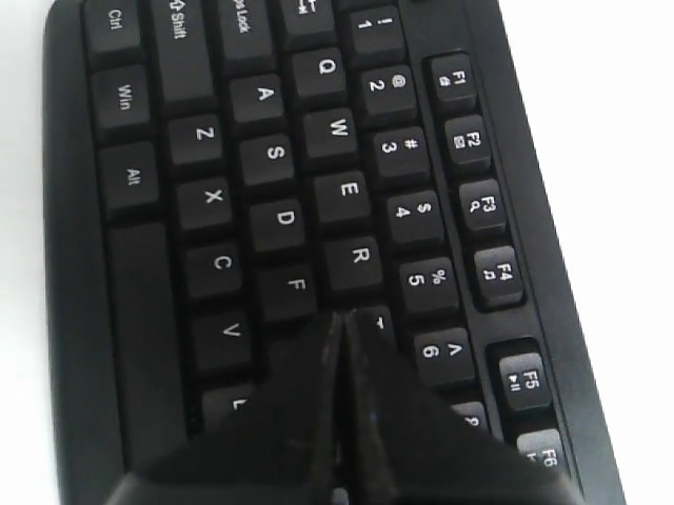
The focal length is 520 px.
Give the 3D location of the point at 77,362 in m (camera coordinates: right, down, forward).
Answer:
(-0.070, 0.035, 0.141)

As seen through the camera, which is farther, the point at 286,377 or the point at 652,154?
the point at 652,154

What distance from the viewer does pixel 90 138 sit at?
0.15m

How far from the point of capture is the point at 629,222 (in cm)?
16.5

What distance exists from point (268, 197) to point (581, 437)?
0.10 m

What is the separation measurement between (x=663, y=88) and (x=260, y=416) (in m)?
0.17

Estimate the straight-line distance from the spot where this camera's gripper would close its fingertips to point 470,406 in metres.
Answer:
0.04

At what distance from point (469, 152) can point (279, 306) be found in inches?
2.67

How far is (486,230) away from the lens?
14.3cm

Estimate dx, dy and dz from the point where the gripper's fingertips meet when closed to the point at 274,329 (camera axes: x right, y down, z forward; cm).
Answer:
(-1.8, -0.7, 2.0)

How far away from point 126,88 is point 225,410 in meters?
0.10

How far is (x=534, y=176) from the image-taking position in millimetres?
149

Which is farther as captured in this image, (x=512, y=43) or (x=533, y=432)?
(x=512, y=43)

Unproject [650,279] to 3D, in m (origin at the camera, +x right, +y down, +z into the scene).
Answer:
(0.097, 0.015, 0.162)

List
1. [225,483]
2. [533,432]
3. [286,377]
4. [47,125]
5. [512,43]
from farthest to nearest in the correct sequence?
1. [512,43]
2. [47,125]
3. [533,432]
4. [286,377]
5. [225,483]

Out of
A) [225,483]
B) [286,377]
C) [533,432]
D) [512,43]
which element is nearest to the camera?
[225,483]

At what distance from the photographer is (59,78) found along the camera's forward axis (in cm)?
15.6

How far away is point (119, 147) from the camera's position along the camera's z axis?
149 mm

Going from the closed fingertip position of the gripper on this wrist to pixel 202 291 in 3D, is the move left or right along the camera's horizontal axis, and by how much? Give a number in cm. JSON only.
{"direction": "left", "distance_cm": 3.8}

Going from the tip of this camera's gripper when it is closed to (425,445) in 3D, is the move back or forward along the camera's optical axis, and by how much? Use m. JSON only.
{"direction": "back", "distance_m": 0.057}

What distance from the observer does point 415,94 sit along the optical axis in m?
0.15

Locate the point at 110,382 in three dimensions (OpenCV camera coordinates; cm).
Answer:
(-6.0, 4.0, 14.0)

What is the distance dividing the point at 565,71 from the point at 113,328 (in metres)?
0.16

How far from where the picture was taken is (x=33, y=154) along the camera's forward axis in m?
0.17

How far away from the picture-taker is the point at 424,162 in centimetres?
14.6

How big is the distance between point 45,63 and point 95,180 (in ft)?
0.14

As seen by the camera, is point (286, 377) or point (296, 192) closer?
point (286, 377)
